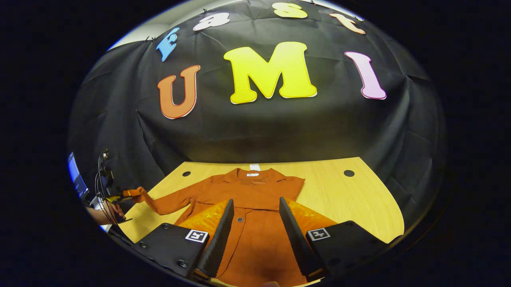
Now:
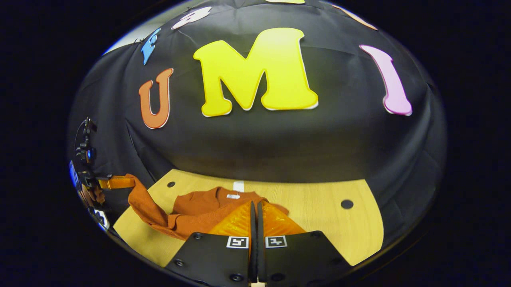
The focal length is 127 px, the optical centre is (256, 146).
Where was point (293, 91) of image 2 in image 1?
[301, 85]
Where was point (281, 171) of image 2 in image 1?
[292, 149]
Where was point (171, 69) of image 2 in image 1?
[198, 66]
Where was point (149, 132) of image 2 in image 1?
[167, 123]
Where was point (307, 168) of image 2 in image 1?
[312, 144]
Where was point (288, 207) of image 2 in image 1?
[301, 176]
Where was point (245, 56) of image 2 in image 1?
[267, 61]
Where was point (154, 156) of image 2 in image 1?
[166, 148]
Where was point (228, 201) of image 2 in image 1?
[249, 179]
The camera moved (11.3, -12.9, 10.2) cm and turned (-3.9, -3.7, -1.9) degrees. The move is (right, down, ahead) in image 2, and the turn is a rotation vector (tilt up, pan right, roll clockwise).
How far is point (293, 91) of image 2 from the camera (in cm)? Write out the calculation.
In image 1: (301, 85)
Lens distortion: too large to triangulate
Estimated depth: about 29.6 cm
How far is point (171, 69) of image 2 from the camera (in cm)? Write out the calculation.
In image 1: (198, 66)
Lens distortion: too large to triangulate
Estimated depth: about 34.8 cm
